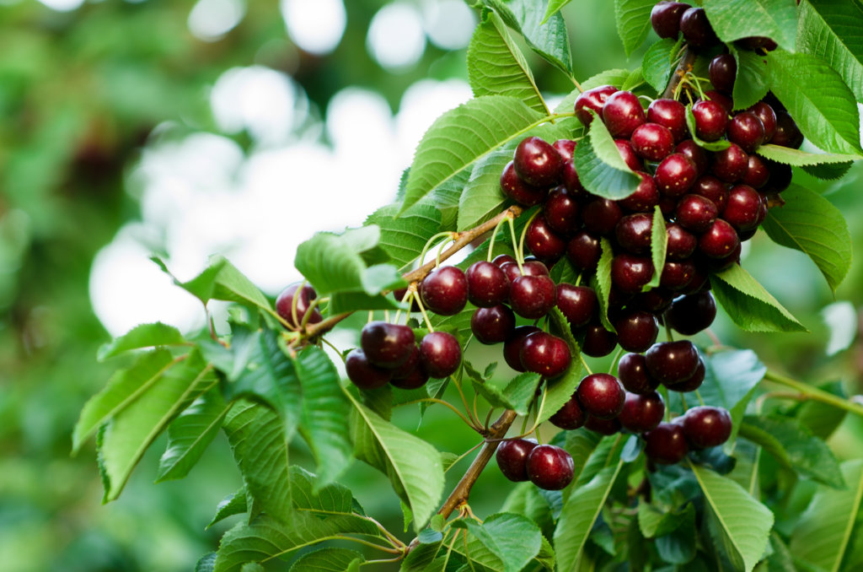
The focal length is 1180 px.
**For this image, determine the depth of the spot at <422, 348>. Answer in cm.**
Approximately 55.1 centimeters.

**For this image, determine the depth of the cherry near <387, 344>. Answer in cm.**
Approximately 52.8 centimeters.

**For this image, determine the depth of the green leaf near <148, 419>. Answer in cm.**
Approximately 50.9 centimeters.

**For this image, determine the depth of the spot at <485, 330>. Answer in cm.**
Approximately 59.3 centimeters.

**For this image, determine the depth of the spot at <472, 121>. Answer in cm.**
Approximately 58.9 centimeters.

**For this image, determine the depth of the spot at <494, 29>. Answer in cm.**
Approximately 62.9 centimeters.

